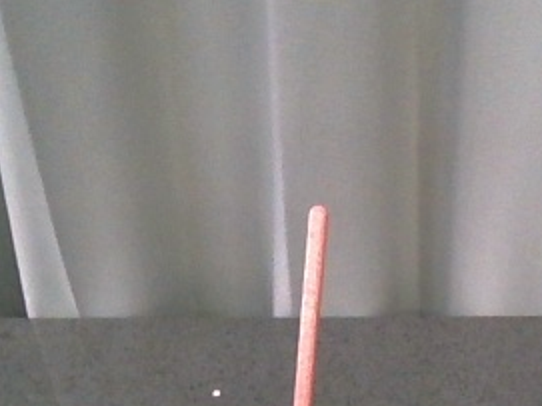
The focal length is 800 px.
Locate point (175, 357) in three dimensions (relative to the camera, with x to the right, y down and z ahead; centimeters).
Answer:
(-7.2, 11.7, 61.2)

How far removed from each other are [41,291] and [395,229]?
28.9 centimetres

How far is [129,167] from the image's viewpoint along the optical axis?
0.618m

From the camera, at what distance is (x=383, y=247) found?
62.6cm

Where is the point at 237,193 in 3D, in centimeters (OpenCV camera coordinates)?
(-2.5, -0.7, 63.9)

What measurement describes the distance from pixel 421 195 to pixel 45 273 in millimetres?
303

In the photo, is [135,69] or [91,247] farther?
[91,247]

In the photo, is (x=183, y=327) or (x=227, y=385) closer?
(x=227, y=385)

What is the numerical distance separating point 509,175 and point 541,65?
85mm

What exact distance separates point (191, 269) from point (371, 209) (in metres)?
0.163

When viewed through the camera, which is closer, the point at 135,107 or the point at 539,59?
the point at 539,59

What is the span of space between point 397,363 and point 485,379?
0.219 feet

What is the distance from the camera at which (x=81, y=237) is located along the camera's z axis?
63.7 centimetres

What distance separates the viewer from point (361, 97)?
568 mm

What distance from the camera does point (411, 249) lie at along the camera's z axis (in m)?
0.636

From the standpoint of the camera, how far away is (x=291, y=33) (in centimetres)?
54.4

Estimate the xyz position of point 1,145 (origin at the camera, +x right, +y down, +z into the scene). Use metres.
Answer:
(-0.187, -0.039, 0.596)

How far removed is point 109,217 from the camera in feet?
2.075

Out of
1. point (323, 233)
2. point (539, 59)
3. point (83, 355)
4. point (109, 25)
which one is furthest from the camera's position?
point (83, 355)

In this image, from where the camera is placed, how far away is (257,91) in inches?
23.46

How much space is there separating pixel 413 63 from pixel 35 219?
0.305 metres

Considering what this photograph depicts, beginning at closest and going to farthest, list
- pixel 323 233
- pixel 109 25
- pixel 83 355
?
1. pixel 323 233
2. pixel 109 25
3. pixel 83 355

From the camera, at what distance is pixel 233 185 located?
0.636 m
